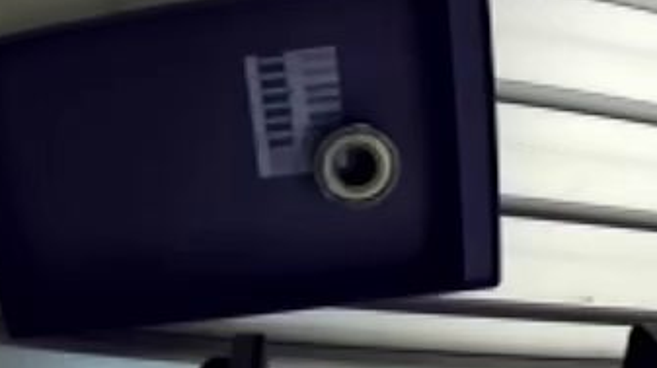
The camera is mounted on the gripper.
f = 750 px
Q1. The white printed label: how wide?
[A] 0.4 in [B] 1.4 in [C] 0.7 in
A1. [B] 1.4 in

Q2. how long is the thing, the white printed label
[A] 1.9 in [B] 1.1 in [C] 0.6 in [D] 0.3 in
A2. [A] 1.9 in

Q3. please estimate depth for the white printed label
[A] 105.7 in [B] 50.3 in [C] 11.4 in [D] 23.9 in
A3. [C] 11.4 in

